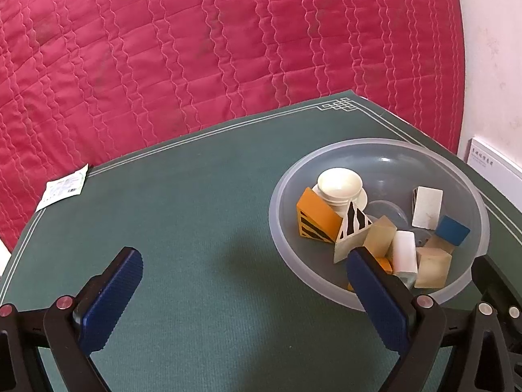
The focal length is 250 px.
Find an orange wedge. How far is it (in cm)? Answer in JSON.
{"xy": [315, 217], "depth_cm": 21.5}
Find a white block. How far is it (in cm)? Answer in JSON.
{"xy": [426, 207], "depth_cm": 20.1}
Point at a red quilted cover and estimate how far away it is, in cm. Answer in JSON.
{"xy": [184, 12], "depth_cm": 39.4}
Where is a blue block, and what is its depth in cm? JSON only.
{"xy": [451, 230], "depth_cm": 15.8}
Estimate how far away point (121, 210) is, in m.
0.34
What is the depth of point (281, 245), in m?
0.20
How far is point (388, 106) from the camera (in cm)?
55.1
